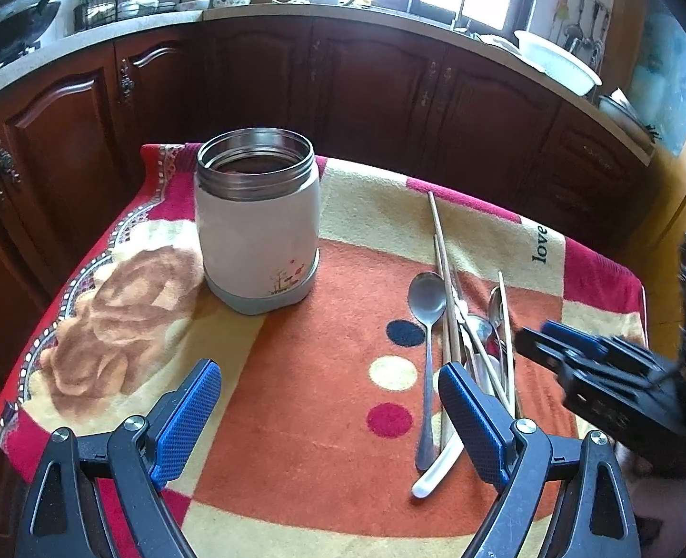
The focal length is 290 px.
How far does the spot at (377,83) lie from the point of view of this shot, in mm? 774 millimetres
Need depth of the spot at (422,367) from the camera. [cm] 23.9 centimetres
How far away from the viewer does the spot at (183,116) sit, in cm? 82.5 centimetres
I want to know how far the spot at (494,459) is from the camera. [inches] 2.5 inches
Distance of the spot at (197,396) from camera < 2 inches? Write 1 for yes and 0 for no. 0
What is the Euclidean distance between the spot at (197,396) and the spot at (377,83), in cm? 96.5 centimetres
